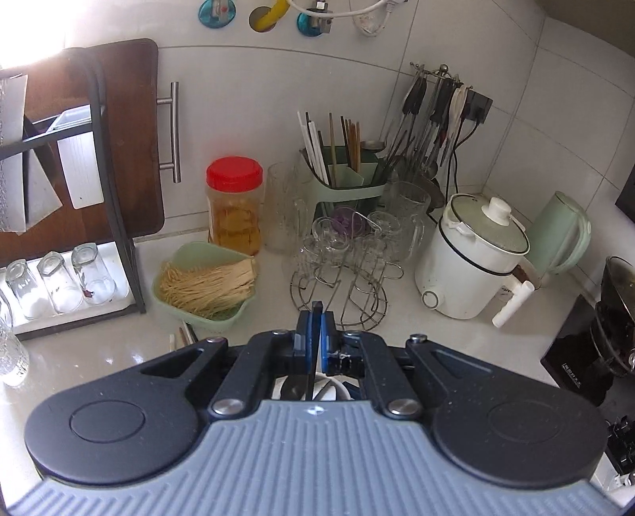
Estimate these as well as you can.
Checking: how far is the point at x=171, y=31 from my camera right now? It's 30.0 centimetres away.
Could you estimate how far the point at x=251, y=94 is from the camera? Close to 43.4 centimetres.
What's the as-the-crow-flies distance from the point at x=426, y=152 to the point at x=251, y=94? Roughly 37.5 centimetres.
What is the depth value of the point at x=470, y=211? Roughly 45.3 centimetres.
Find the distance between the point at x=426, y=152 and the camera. Looks like 58.2 centimetres.
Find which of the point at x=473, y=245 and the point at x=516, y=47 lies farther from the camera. My answer is the point at x=516, y=47.
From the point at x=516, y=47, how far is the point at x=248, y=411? Straight line: 107.7 centimetres.
